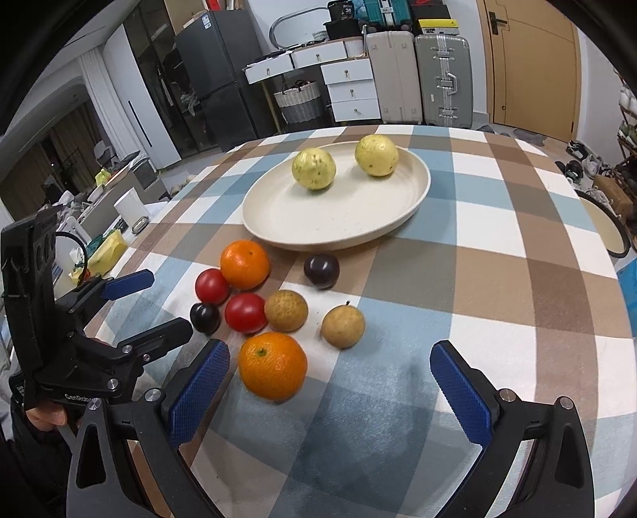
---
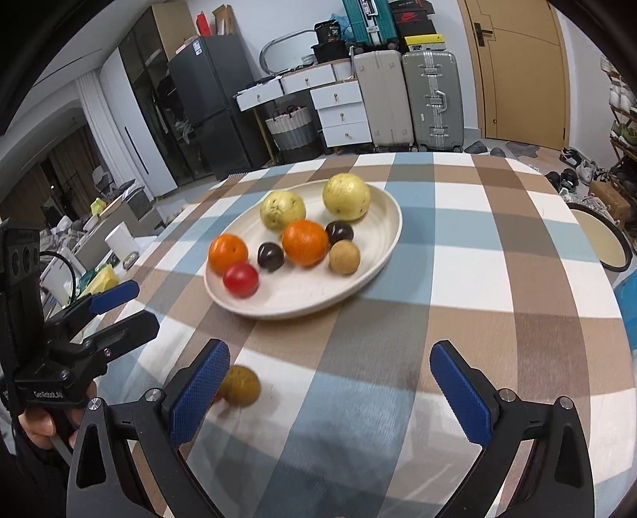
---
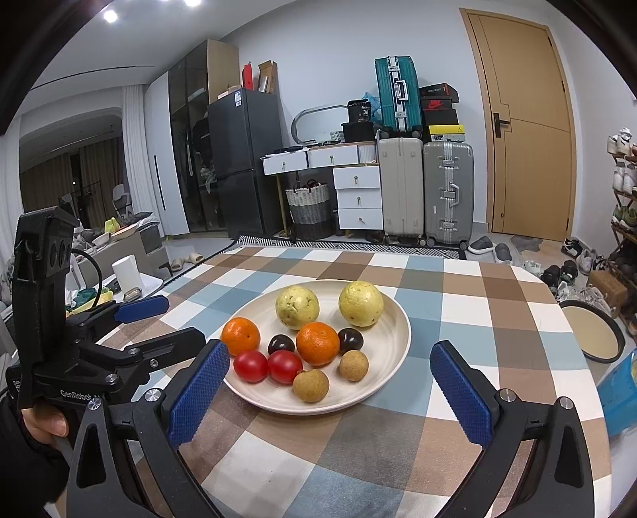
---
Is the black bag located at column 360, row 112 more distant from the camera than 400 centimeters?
no
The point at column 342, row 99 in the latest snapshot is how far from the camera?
178.2 centimeters
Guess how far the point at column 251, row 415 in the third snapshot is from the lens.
18.0 centimeters
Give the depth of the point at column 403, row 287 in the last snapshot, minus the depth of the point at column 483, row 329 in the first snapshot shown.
20.7 centimeters
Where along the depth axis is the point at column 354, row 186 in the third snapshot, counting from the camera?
173.3 centimeters
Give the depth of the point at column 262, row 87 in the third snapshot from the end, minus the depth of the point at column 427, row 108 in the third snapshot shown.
24.5 centimeters
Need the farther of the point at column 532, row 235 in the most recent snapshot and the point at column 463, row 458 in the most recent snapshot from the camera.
the point at column 532, row 235 in the most recent snapshot
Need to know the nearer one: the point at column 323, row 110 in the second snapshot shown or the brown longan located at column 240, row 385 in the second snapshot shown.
the brown longan located at column 240, row 385 in the second snapshot shown
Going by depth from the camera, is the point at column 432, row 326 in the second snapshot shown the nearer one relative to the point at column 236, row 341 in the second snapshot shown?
yes
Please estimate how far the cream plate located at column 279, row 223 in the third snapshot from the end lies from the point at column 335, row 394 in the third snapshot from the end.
17.9 centimeters
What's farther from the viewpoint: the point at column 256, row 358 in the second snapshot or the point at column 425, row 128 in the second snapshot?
the point at column 425, row 128 in the second snapshot
